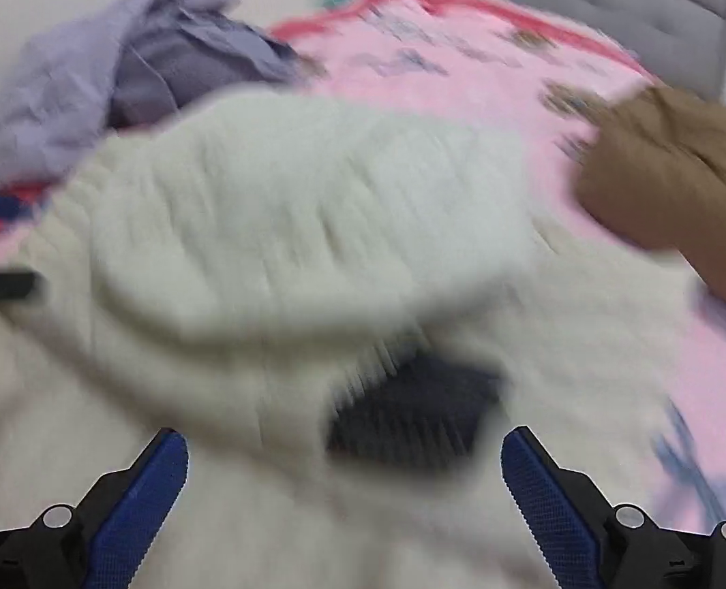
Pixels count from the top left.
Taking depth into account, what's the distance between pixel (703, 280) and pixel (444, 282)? 0.316 m
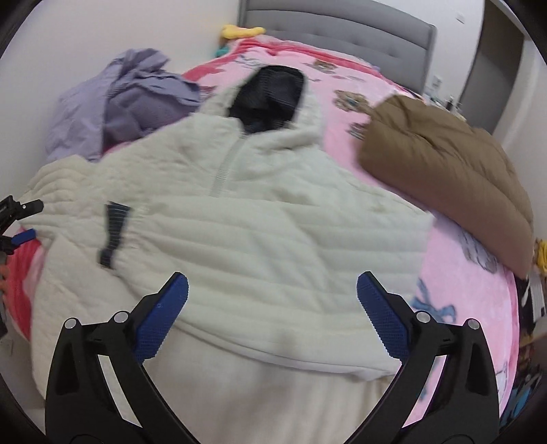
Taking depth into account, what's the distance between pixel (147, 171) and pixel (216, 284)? 0.186 m
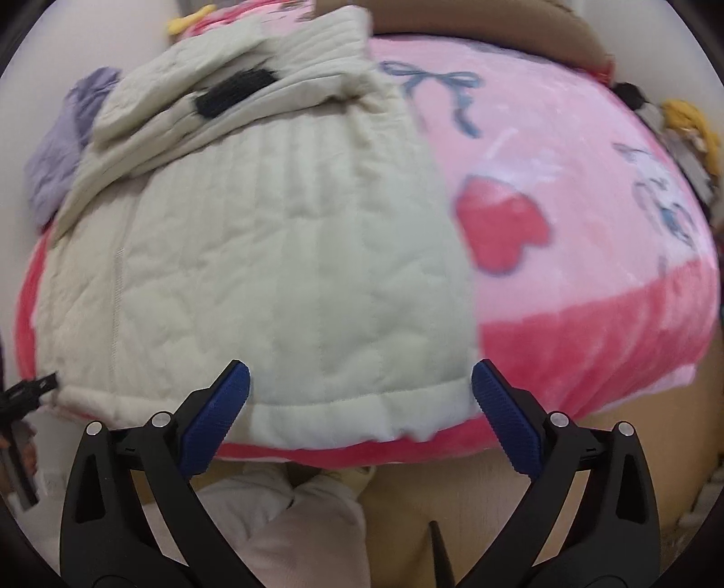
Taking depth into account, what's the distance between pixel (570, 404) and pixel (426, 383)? 0.103 m
